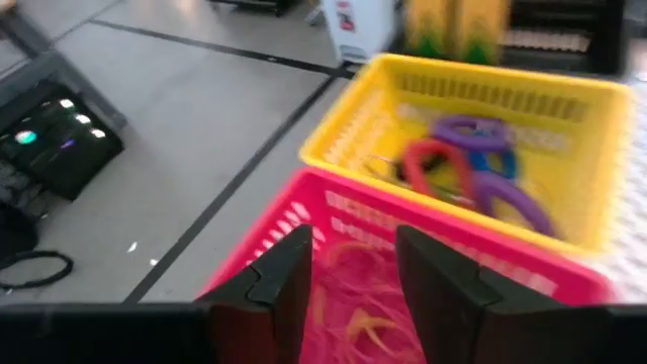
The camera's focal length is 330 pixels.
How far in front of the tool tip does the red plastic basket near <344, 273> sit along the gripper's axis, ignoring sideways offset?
7.8 cm
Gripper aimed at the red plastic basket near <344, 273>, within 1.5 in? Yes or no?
no
